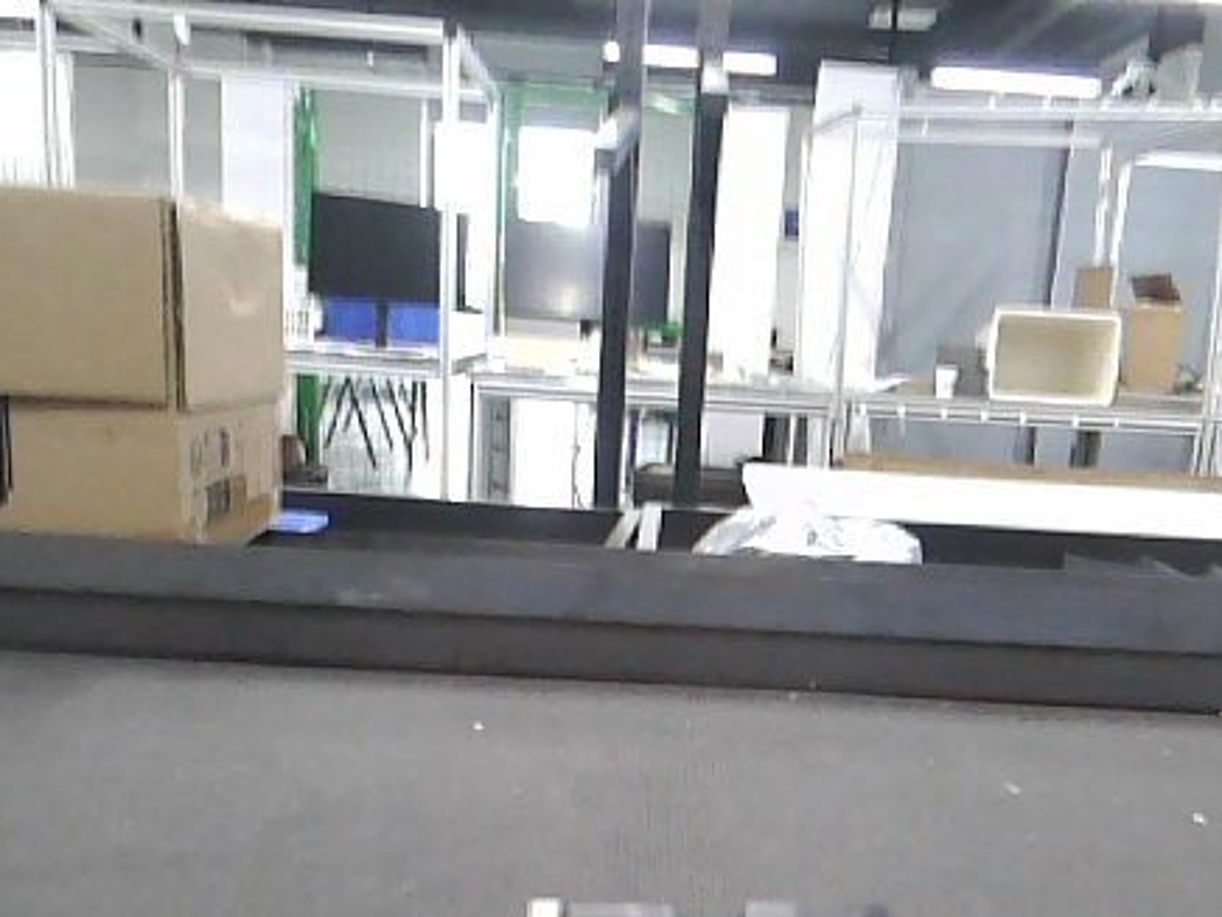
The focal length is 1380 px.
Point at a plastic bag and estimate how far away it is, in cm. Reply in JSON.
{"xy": [749, 531], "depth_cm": 165.9}
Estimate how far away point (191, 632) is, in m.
0.90
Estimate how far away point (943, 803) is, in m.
0.72
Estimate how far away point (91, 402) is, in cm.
90.3
